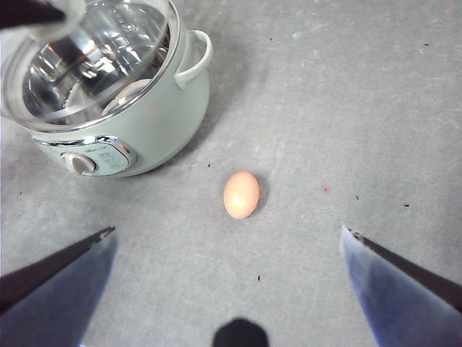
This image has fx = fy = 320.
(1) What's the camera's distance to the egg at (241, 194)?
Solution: 37.9cm
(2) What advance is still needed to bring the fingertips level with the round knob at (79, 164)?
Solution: 24.6cm
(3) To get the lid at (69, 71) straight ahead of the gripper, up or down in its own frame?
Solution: up
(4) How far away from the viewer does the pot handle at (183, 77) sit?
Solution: 36.8cm
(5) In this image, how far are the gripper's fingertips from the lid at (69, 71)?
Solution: 43.8cm
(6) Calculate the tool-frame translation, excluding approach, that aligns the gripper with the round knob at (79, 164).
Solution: left: 18.3cm, down: 5.8cm
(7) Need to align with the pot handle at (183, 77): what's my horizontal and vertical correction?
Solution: left: 5.9cm, up: 3.9cm
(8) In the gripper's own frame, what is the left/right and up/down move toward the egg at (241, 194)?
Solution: right: 0.6cm, down: 8.9cm
